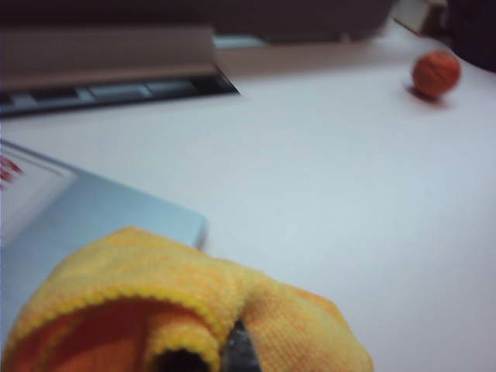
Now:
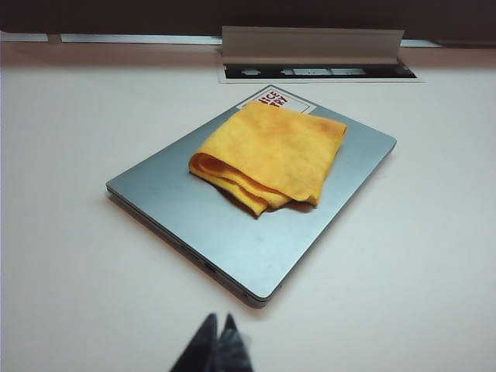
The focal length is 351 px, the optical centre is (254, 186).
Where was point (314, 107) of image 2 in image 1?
[72, 178]
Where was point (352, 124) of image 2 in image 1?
[135, 197]
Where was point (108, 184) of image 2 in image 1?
out of view
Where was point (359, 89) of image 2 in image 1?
[159, 121]
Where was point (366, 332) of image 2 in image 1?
out of view
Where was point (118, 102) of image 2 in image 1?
out of view
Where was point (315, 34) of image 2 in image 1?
[84, 42]
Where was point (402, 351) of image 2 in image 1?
out of view
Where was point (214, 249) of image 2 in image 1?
out of view
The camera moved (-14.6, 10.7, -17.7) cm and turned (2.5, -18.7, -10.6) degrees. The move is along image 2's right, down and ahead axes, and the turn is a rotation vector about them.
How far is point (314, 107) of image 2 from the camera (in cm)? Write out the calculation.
In image 1: (72, 178)
Lens distortion: small
With the camera's turn undone = (72, 178) rotated by (-2.5, 18.7, 10.6) degrees = (202, 173)
Disparity in x = 202 - 314 = -112 px
Pixels from centre = 202 - 254 = -52 px
Depth = (focal length * move right - pixels from centre * move ahead) / disparity = (351 * (-14.6) - (-52) * (-17.7)) / (-112) = (-5124.6 - 920.4) / (-112) = -6045 / (-112) = 54.0 cm
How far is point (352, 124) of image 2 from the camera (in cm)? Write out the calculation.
In image 1: (135, 197)
Lens distortion: small
With the camera's turn undone = (135, 197) rotated by (-2.5, 18.7, 10.6) degrees = (252, 201)
Disparity in x = 252 - 352 = -100 px
Pixels from centre = 252 - 254 = -2 px
Depth = (focal length * move right - pixels from centre * move ahead) / disparity = (351 * (-14.6) - (-2) * (-17.7)) / (-100) = (-5124.6 - 35.4) / (-100) = -5160 / (-100) = 51.6 cm
